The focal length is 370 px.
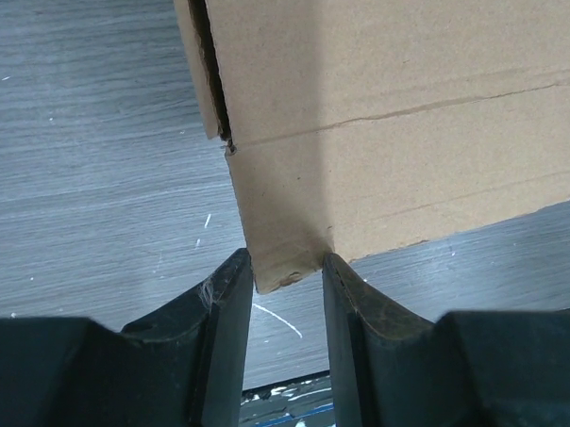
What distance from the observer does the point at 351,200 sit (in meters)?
0.136

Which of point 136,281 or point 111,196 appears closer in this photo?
point 111,196

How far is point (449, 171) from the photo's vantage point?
0.139 metres

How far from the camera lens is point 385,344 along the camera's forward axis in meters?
0.054

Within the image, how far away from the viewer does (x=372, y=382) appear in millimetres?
64

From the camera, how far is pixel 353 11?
0.343 feet

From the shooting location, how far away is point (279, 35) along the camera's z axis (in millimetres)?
106

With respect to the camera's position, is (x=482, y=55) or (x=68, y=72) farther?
(x=68, y=72)

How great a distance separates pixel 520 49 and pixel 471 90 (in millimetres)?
21

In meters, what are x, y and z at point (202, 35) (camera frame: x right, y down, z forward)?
(-0.024, -0.051, 0.106)

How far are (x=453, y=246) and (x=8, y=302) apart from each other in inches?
12.27

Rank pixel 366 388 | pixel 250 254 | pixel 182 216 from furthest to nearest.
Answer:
pixel 182 216, pixel 250 254, pixel 366 388

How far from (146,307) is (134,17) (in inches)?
7.07

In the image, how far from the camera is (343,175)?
0.130 metres

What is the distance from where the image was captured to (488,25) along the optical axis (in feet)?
0.380

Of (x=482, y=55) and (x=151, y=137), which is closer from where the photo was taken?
(x=482, y=55)

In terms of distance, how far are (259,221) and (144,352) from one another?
88 millimetres

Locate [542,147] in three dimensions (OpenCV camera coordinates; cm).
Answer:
(10.3, -2.7, 14.5)

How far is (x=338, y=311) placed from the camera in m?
0.101

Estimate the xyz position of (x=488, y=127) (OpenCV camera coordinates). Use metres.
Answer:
(0.075, -0.032, 0.134)

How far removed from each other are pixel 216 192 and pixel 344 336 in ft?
0.464

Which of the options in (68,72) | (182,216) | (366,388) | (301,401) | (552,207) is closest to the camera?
(366,388)

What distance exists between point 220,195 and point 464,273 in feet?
0.752
